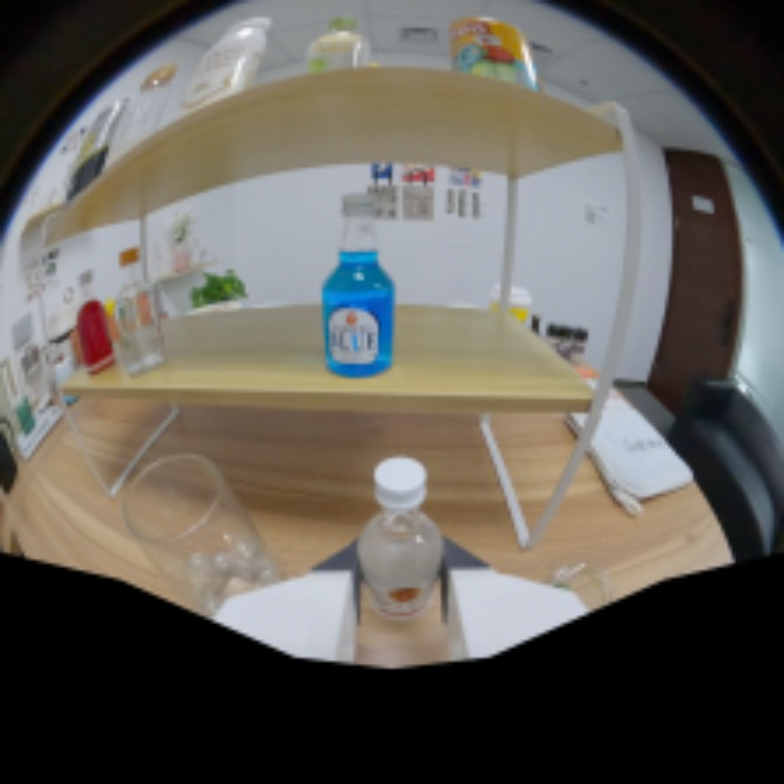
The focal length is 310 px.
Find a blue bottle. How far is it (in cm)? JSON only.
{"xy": [358, 299], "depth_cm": 14.6}
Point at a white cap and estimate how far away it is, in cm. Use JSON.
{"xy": [411, 491], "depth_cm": 8.5}
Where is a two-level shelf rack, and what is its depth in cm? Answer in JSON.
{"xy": [484, 362], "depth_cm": 19.3}
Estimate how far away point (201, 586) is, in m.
0.105
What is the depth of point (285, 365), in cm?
18.2
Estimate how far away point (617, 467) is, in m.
0.286
